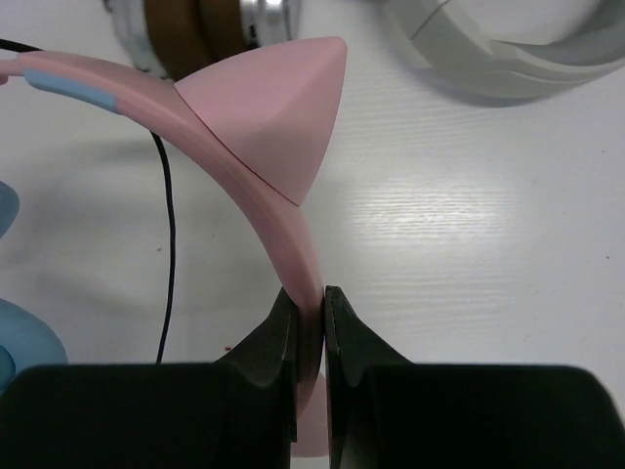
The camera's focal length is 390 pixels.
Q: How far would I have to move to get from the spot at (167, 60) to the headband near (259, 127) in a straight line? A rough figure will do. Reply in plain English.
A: It's about 14 centimetres.
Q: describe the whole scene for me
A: a black gripper is at the bottom, with a curved pink band that has a pointed ear shape on it between its fingers. below it is a pale, shiny surface with a thin black cable on the left and light blue rounded shapes at the left edge. at the top there's a brown and silver object and part of a round white bowl-like thing.
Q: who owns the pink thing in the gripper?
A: can't tell from the photo
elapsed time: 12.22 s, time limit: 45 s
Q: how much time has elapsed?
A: 12.22 s
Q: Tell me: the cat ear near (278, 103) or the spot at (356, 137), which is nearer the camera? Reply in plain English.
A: It looks like the cat ear near (278, 103) is nearer.
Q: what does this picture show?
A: a close view of a black gripper at a pink cat-ear headband over a pale surface with a few other items around.
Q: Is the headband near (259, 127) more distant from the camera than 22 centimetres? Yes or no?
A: no
